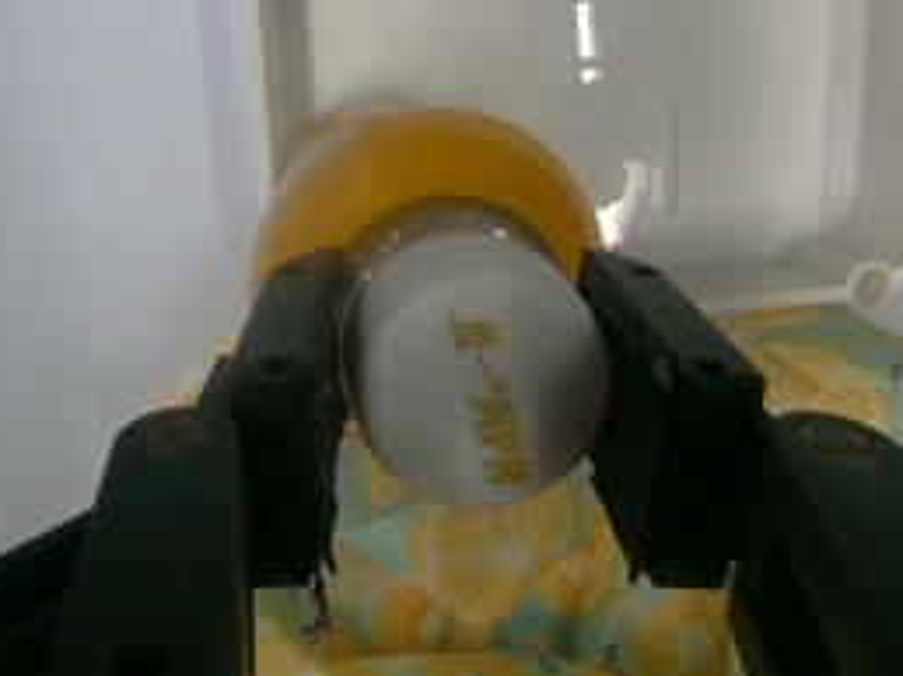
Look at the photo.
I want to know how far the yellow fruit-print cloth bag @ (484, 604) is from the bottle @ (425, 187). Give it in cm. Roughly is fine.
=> around 12cm
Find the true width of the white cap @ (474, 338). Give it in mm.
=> around 29mm
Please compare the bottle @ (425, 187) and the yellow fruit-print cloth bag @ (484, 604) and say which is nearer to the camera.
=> the bottle
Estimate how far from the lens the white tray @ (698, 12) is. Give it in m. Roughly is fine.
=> around 0.24m
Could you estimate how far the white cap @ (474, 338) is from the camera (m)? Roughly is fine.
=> around 0.09m
